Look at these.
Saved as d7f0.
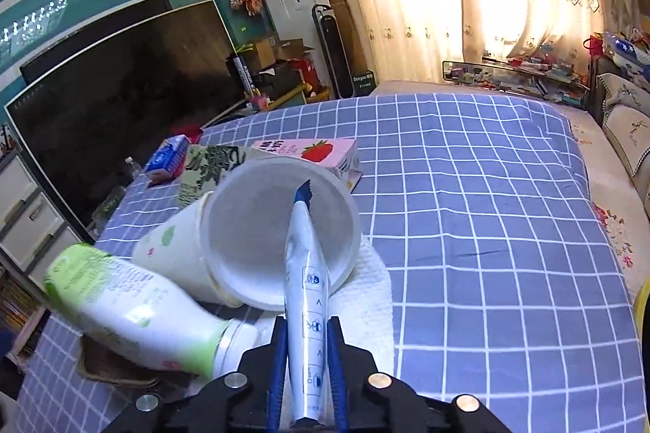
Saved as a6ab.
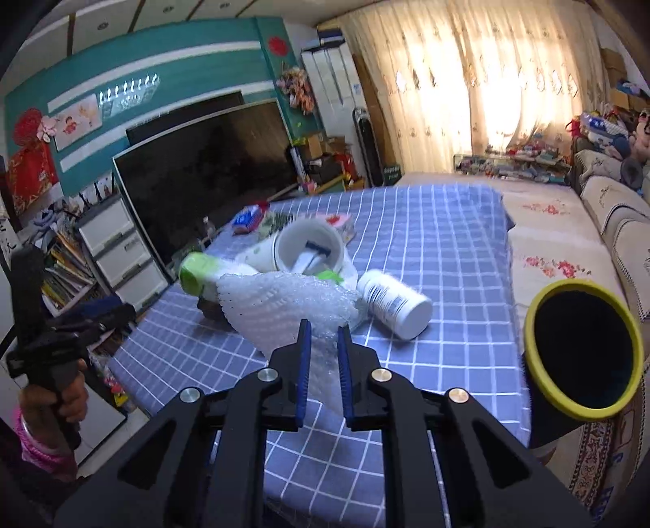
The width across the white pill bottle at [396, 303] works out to 1.7 inches.
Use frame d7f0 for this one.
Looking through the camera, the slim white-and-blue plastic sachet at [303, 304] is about 4.7 inches away.
